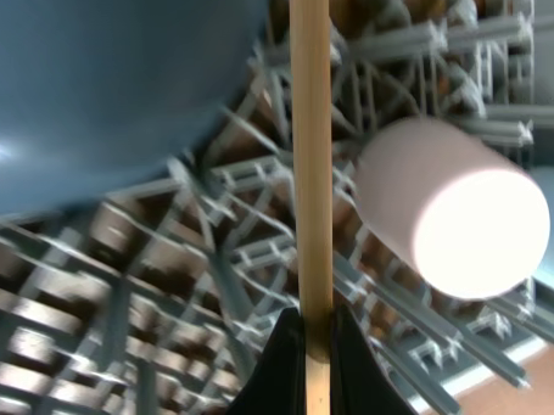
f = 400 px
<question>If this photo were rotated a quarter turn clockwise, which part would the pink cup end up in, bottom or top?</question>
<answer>Bottom.</answer>
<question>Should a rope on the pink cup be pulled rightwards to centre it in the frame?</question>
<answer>No.</answer>
